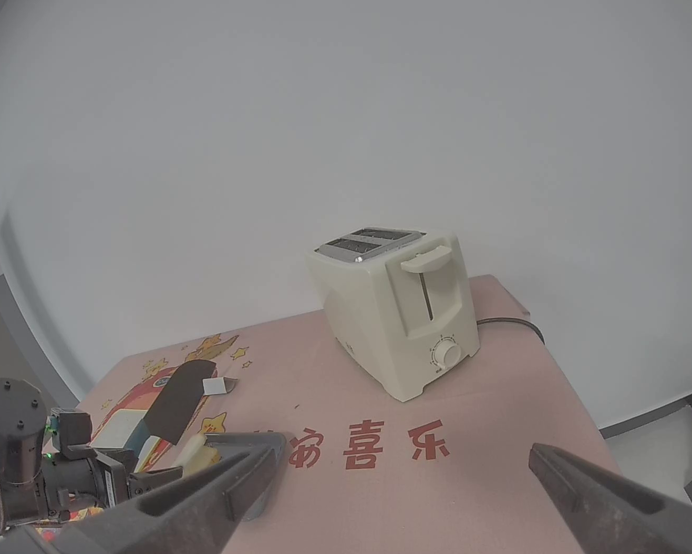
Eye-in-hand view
In camera coordinates, the point at (578, 380) has a depth of 509 mm.
In this image, the depth of the point at (463, 223) is roughly 472 mm.
The depth gap between the point at (354, 294) and the farther point at (626, 171) is 66 mm.
Out of the point at (409, 353) and the point at (569, 150), the one further from the camera is the point at (569, 150).
Measured from the camera, the point at (458, 464) is 194 mm away.
